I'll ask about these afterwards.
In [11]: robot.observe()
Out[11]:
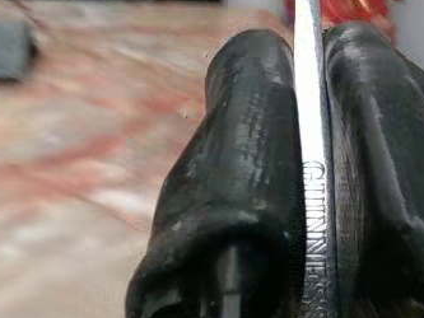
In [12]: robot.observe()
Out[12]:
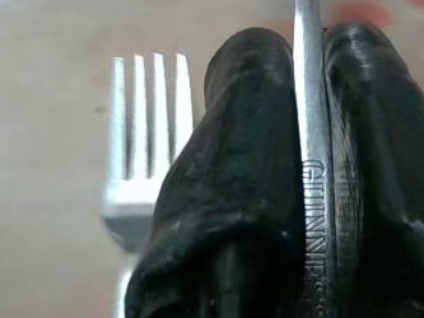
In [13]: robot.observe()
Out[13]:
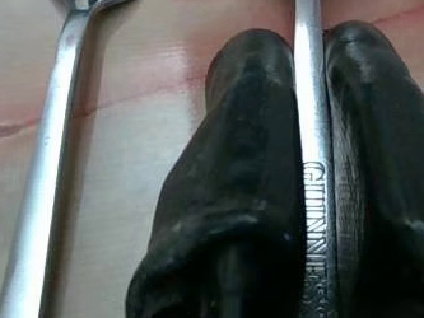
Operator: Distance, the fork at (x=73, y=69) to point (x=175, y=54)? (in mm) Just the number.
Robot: 19
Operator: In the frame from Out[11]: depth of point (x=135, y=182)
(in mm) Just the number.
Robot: 358
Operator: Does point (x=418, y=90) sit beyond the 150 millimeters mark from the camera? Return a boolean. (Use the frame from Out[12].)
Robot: False
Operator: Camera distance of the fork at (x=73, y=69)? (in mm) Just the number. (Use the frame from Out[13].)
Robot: 98
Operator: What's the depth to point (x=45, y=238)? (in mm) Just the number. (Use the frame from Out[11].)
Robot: 308
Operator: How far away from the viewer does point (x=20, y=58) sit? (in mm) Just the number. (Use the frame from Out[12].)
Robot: 171
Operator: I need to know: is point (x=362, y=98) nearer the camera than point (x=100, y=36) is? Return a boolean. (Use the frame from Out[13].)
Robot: True
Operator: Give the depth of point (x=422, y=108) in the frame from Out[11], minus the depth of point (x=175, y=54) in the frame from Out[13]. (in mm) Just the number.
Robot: -36
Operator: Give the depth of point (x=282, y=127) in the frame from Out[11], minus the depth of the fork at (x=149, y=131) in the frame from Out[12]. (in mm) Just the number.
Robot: -74
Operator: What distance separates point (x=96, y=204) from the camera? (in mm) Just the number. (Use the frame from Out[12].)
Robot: 135
